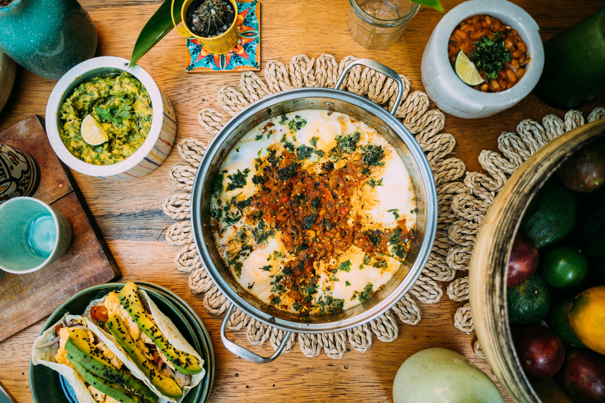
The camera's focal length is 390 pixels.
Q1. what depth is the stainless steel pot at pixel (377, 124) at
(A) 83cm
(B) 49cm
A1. B

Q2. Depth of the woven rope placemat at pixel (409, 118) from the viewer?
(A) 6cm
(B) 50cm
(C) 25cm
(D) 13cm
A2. B

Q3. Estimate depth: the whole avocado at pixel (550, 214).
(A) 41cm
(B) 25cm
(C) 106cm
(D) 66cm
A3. A

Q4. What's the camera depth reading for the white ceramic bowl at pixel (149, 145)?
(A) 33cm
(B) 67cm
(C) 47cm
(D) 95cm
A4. C

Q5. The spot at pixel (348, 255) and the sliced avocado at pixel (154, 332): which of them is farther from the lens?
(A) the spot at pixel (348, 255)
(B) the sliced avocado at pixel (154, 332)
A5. A

